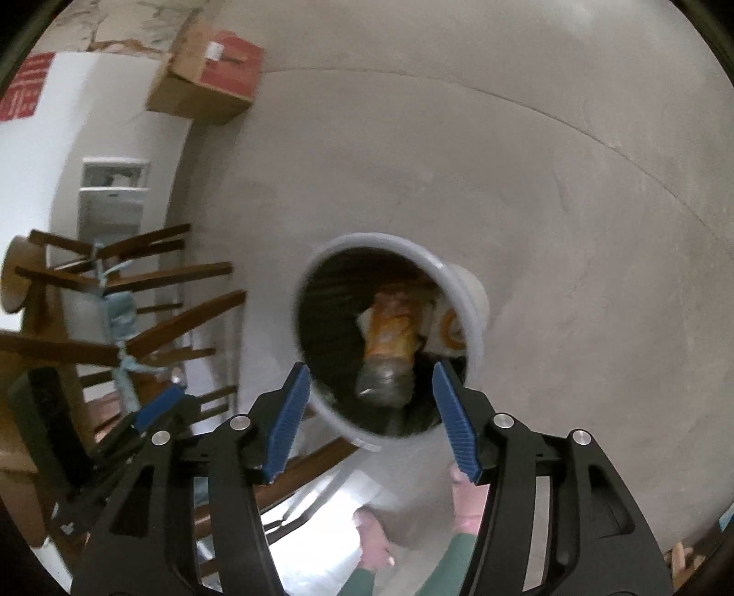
(1) Find the depth of point 270,309. Round it. Spell it out.
Solution: seventy-six centimetres
(2) distance from camera to point 513,321? Round it. Spell it out.
Solution: forty-four centimetres
(3) Estimate depth: point 315,262. Round it. Spell it out.
Solution: thirty centimetres
(4) Is point 157,347 less than 26 centimetres away from where the picture was taken?
Solution: no
(5) how far is point 513,321 from point 315,262 in real life
Round it. Spell it out.
Solution: thirty-five centimetres
(6) Point 399,148 and point 179,183: which of them is farther from the lens?
Solution: point 179,183
(7) How far into the scene is point 435,355, counting from the camera? Round it. Spell it out.
Solution: thirty-seven centimetres
(8) Can you estimate how far point 435,355 is from point 179,183? Round it. Spell it out.
Solution: one hundred thirty-one centimetres
